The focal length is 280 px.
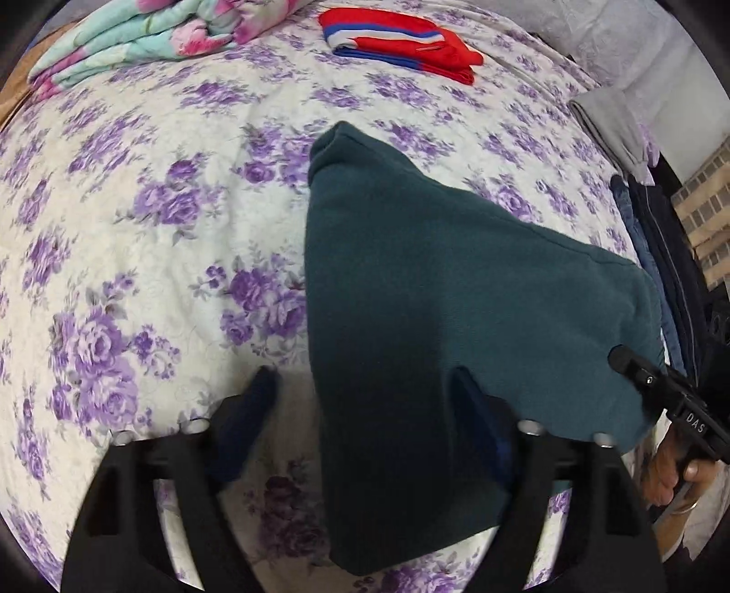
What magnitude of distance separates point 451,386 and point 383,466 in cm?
4.2

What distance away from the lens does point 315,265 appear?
0.384ft

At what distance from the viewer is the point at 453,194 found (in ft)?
0.450

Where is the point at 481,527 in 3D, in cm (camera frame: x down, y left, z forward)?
(10.9, -5.7, 9.2)

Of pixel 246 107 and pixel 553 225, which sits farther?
pixel 553 225

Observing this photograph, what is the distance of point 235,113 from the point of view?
146mm

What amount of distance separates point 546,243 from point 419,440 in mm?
137

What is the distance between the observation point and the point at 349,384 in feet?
0.335

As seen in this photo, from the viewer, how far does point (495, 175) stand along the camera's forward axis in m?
0.202

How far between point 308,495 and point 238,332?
7.5 centimetres

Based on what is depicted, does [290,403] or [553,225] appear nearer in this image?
[290,403]

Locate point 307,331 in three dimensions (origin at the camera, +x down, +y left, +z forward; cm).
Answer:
(1.4, 2.4, 11.7)

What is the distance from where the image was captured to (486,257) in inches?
5.19

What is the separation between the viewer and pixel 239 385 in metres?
0.100

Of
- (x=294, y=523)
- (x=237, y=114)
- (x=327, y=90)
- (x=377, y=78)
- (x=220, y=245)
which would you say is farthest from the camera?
(x=377, y=78)

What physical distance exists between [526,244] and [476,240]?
1.49 inches

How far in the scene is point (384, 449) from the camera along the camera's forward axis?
3.75 inches
